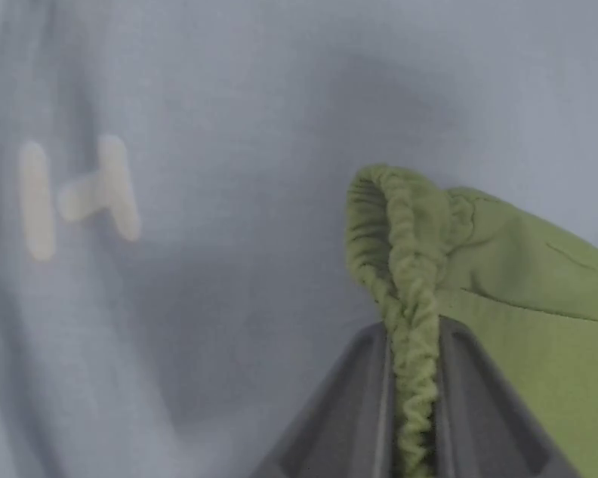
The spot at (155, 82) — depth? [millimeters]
roughly 103 millimeters
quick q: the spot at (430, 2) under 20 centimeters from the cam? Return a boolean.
true
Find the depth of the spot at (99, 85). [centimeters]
roughly 9.7 centimeters
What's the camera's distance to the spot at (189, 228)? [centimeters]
roughly 10.9 centimeters
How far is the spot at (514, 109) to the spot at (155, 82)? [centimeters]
roughly 15.2 centimeters
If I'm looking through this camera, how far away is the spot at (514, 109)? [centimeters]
roughly 15.7 centimeters
